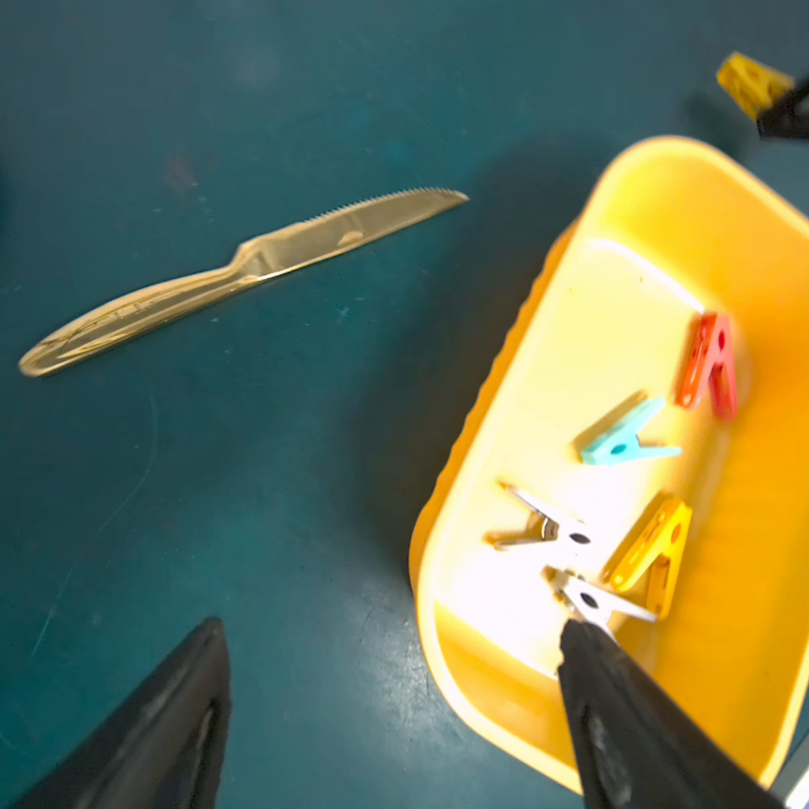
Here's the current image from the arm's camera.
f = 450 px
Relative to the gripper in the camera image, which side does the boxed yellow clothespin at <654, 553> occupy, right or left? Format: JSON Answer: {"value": "right"}
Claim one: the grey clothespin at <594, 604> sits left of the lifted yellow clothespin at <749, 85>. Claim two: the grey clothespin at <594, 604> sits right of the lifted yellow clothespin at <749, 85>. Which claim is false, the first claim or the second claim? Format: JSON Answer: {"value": "the second claim"}
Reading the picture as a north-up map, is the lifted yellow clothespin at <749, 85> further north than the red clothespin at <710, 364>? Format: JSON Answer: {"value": "yes"}
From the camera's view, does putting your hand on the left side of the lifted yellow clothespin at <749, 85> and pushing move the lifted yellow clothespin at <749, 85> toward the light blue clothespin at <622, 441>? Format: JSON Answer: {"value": "no"}
